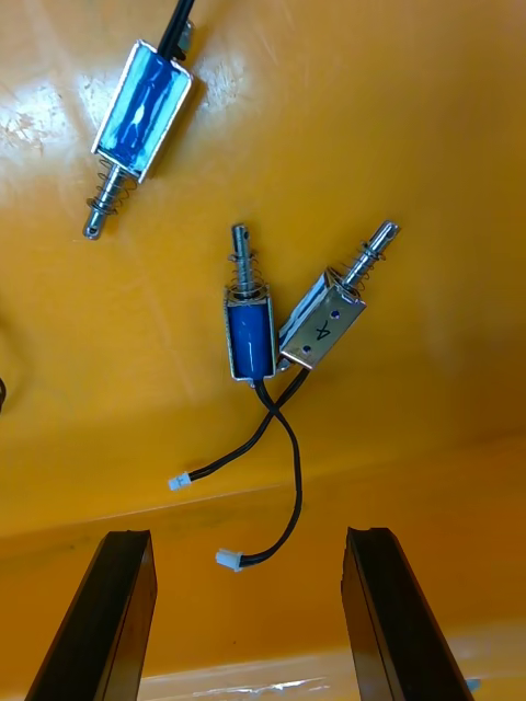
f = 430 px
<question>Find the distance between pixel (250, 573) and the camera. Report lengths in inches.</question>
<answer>6.3</answer>
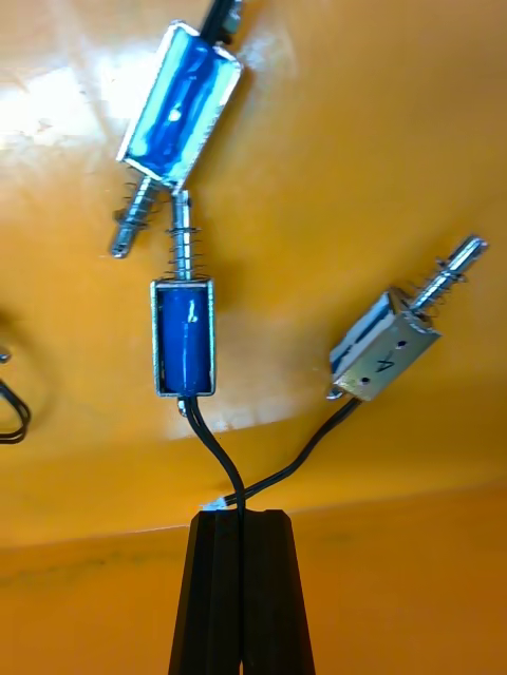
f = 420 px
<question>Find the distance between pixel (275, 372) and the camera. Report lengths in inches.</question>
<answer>5.3</answer>
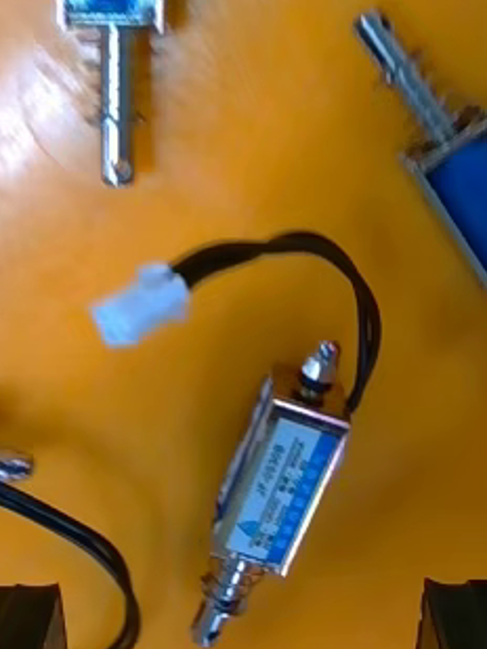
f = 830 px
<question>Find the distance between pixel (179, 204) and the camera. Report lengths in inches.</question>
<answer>5.3</answer>
